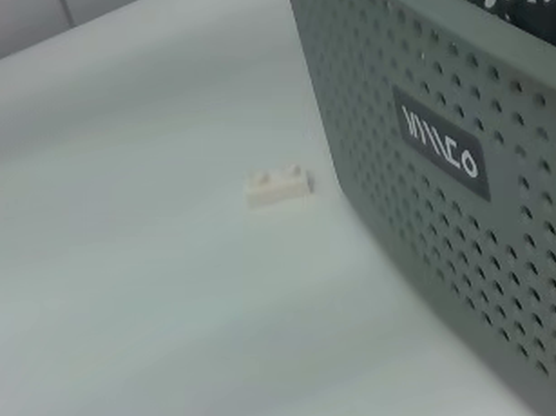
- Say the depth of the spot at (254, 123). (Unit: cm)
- Around 59.4 cm.
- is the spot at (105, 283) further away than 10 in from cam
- yep
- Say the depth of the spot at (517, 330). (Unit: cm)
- Maybe 36.0 cm.
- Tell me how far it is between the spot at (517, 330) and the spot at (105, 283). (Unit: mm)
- 221 mm
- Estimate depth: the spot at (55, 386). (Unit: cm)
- Somewhere near 46.4 cm.
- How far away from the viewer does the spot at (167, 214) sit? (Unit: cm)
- 54.7 cm.
